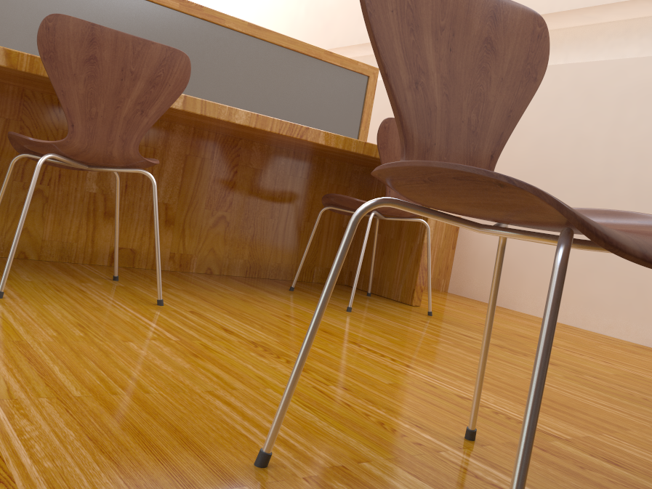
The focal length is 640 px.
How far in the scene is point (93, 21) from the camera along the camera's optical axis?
2.23 metres

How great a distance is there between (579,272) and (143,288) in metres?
1.95

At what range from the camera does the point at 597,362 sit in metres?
2.06

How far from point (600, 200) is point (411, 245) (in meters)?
0.90

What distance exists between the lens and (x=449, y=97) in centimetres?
89

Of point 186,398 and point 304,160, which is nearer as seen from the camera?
point 186,398

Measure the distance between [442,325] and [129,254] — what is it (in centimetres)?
117

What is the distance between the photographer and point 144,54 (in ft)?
5.35

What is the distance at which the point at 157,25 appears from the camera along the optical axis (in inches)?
93.0

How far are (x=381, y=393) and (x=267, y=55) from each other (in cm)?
179

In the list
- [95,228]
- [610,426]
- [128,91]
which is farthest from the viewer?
[95,228]

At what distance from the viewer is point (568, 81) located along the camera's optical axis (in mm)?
3072

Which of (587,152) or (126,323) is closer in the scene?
(126,323)

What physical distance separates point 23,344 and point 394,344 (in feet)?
3.15

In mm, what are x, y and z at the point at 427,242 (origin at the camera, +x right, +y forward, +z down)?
(416, 2665, -9)

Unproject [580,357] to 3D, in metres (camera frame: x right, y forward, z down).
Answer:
(0.82, 2.10, 0.37)

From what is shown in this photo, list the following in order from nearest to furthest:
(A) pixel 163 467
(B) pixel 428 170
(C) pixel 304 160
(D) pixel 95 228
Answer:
(B) pixel 428 170 → (A) pixel 163 467 → (D) pixel 95 228 → (C) pixel 304 160

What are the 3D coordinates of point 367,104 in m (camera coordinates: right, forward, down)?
(0.19, 3.00, -0.65)

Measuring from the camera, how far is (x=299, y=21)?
4.95 meters

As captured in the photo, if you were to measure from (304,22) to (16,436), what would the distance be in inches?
179

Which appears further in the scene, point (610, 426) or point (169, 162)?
point (169, 162)

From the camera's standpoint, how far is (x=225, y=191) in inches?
101

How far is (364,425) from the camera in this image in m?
1.05
